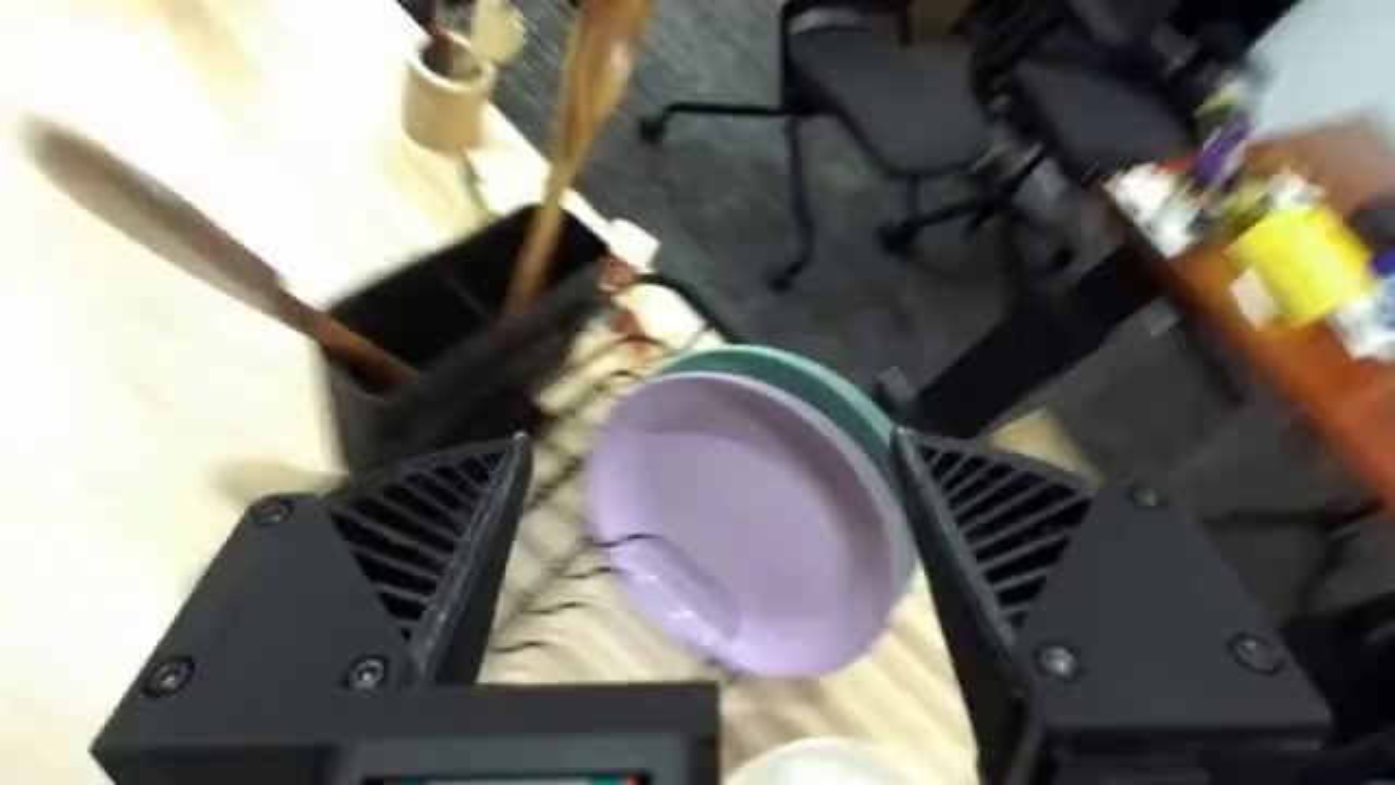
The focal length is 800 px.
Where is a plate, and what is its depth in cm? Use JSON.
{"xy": [740, 524], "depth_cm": 42.4}
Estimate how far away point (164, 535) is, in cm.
38.5
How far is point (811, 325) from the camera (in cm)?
197.2
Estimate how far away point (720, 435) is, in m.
0.41
